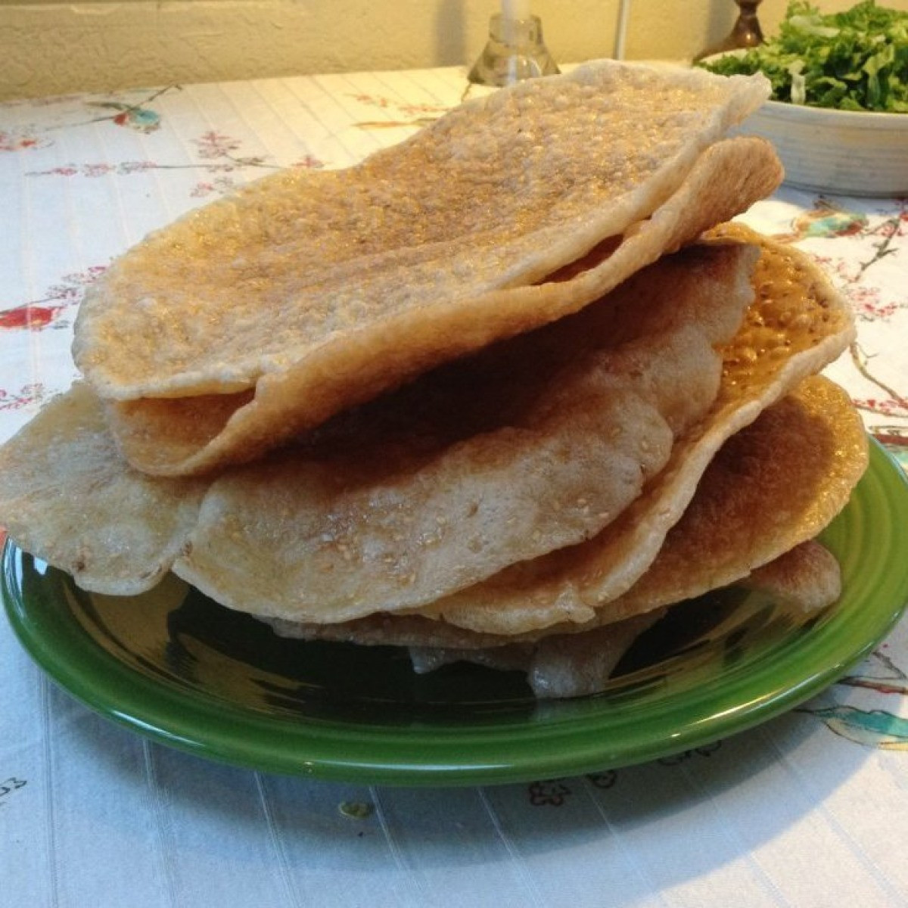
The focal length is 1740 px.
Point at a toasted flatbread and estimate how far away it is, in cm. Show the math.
Position in the image: (405, 258)
Opposite edges: (95, 389), (760, 100)
Apparent size = √((760 - 95)² + (389 - 100)²) = 725 px
True size ≈ 22.8 cm
Depth = focal length · true size / apparent size = 1740 · 22.8 / 725 = 54.7 cm
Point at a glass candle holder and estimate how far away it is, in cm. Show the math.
Position in the image: (512, 53)
Opposite edges: (468, 77), (541, 35)
Apparent size = √((541 - 468)² + (77 - 35)²) = 84 px
True size ≈ 5.3 cm
Depth = focal length · true size / apparent size = 1740 · 5.3 / 84 = 109.8 cm
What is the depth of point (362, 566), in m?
0.51
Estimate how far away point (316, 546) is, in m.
0.52
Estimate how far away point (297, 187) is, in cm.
61.5
